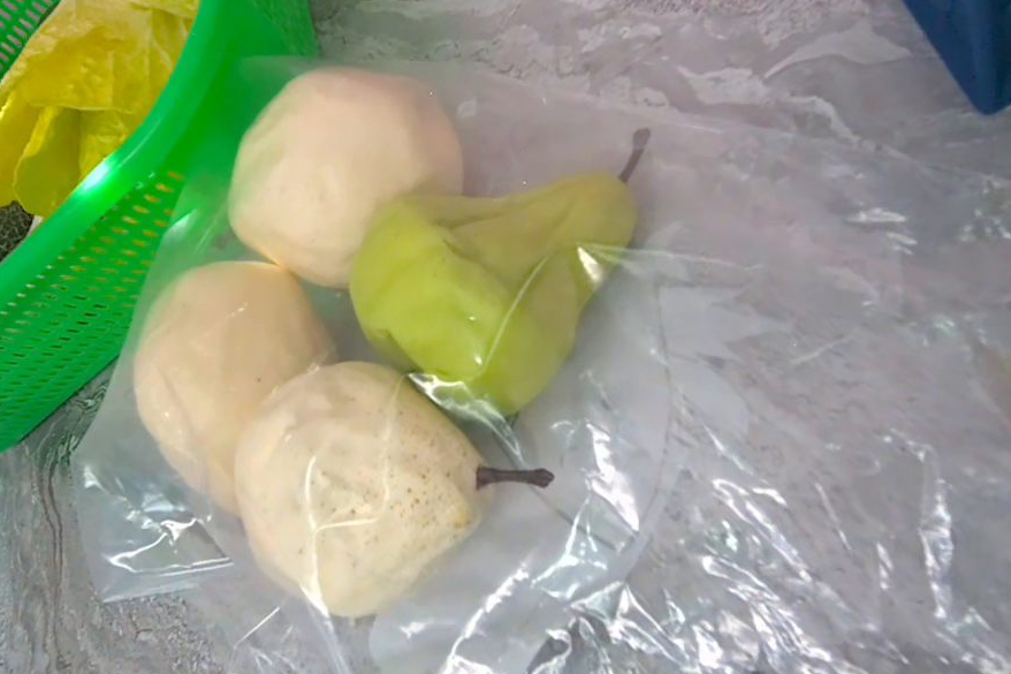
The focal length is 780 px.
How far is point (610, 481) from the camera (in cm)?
23.8
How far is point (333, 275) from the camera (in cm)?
27.2
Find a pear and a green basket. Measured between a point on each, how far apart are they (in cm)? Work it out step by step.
Pear: at (233, 338), depth ≈ 26.1 cm
Green basket: at (33, 333), depth ≈ 35.7 cm
Difference in the image plane ≈ 11.7 cm
Depth difference = 35.7 - 26.1 = 9.6 cm
Total distance = √(difference in the image plane² + depth difference²) = √(11.7² + 9.6²) = 15.1 cm
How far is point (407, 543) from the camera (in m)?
0.221
